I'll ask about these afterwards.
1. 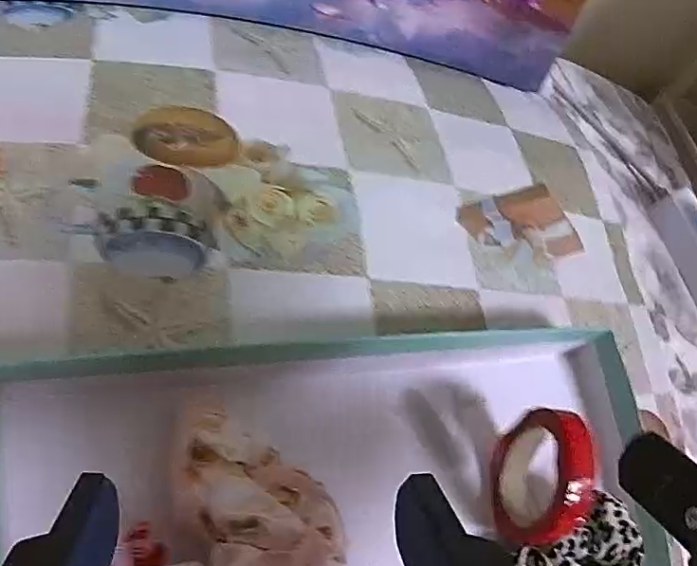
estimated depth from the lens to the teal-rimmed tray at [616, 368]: 0.283 metres
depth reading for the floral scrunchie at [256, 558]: 0.155 metres
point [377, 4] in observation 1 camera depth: 0.341 metres
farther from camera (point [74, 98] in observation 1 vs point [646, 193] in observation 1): Point [646, 193] in observation 1
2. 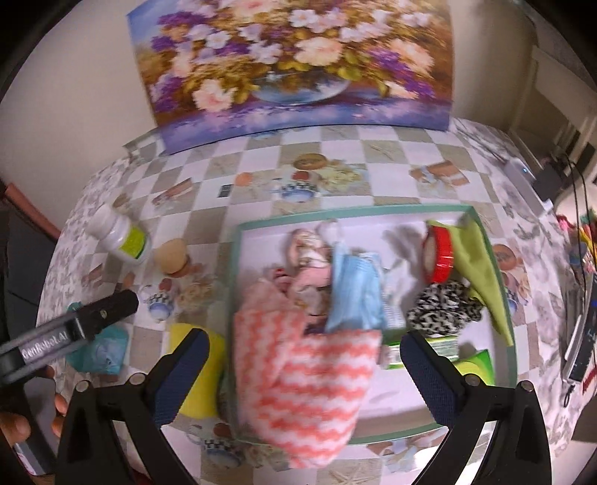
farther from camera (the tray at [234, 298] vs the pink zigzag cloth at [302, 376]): The tray
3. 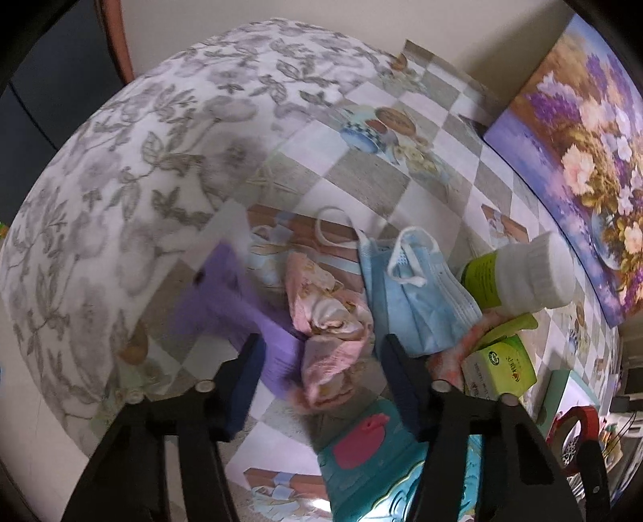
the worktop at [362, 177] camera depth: 0.204 metres
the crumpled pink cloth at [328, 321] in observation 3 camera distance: 0.133 metres
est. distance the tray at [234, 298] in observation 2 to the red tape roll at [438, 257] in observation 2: 0.204 metres
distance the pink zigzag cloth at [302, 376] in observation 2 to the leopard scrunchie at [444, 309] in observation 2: 0.143 metres
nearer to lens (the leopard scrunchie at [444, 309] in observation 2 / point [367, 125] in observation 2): The leopard scrunchie at [444, 309] in observation 2
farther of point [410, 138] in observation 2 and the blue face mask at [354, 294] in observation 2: Point [410, 138] in observation 2
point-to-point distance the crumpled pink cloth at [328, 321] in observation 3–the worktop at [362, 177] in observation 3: 0.137 metres
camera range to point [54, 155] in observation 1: 0.233 metres
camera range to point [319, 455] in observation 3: 0.142 metres
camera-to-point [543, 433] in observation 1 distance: 0.229 metres
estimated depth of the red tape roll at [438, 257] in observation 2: 0.182 metres
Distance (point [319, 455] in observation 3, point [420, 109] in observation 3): 0.388 metres
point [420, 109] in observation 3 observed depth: 0.251 metres
